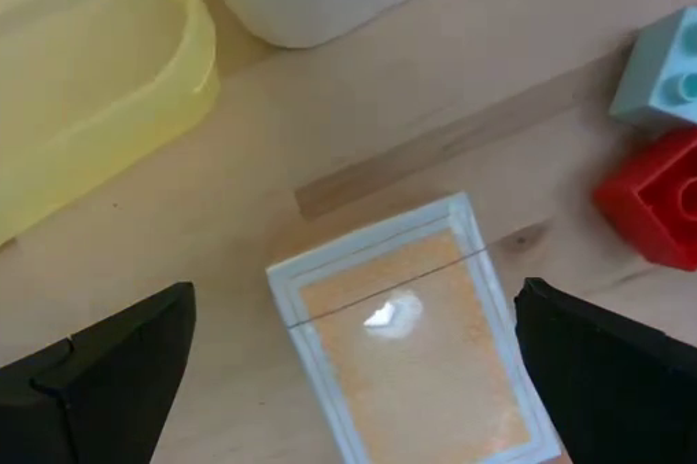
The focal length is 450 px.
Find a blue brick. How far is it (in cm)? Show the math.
Pixel: (682, 88)
Edge pixels: (678, 125), (691, 6)
Span in the image = √((691 − 678)² + (125 − 6)²) = 120 px
True span ≈ 3.5 cm
Distance = focal length × true span ÷ span in the image = 450 × 3.5 ÷ 120 = 13.1 cm
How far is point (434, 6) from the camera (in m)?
0.149
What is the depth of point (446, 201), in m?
0.136
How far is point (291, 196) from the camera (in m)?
0.153
